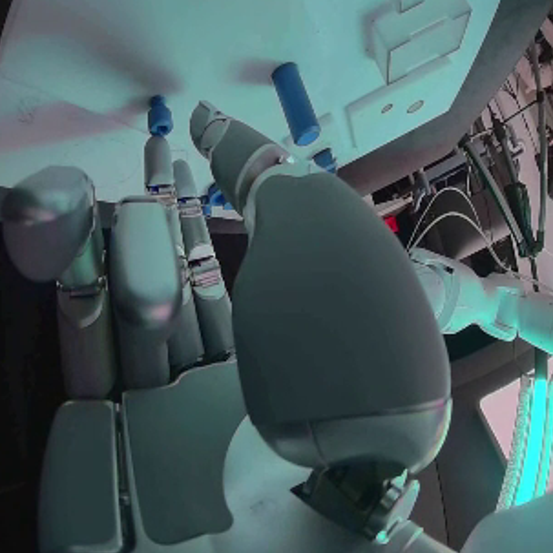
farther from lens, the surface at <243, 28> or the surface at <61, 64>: The surface at <243, 28>
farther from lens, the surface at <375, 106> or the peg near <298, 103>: The surface at <375, 106>
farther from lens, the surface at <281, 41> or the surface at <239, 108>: The surface at <239, 108>
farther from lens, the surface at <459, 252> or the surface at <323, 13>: The surface at <459, 252>
